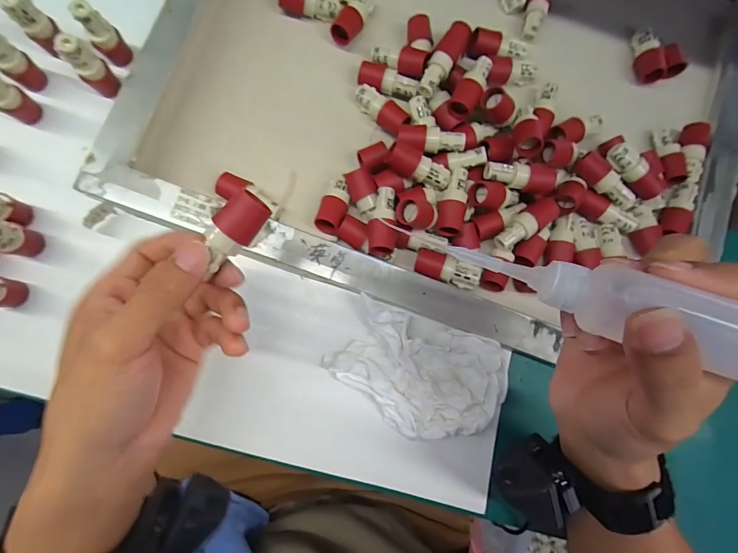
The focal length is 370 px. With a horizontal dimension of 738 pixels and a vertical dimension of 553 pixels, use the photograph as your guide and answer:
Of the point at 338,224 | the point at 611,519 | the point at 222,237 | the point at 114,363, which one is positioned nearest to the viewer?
the point at 114,363

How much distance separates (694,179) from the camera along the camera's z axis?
0.331 m

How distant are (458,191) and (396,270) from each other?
80 mm

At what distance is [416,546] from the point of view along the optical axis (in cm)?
37.9

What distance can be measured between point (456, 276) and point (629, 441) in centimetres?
15.7

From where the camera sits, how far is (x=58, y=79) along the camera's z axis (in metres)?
0.312

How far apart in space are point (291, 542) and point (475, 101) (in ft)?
1.379

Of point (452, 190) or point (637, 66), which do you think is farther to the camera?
point (637, 66)

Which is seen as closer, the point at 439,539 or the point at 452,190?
the point at 452,190

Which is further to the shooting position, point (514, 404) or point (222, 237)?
point (514, 404)

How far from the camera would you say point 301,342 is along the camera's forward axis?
0.315 meters

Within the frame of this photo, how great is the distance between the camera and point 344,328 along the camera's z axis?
1.028 feet

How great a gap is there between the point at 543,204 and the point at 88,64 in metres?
0.372

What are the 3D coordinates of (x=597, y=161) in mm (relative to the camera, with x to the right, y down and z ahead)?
(191, -96, 307)

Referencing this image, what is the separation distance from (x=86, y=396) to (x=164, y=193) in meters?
0.178

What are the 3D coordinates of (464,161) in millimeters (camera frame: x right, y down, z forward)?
(78, -94, 301)

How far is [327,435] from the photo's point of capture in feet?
0.994

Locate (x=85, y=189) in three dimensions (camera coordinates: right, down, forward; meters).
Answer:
(-0.218, -0.067, 0.283)

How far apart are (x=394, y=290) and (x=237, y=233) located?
143 mm

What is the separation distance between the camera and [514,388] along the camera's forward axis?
1.023 feet

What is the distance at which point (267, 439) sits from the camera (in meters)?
0.295

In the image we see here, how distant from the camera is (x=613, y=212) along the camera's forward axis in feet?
1.046

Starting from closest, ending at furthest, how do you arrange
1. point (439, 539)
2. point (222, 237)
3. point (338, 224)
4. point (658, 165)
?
point (222, 237) < point (338, 224) < point (658, 165) < point (439, 539)
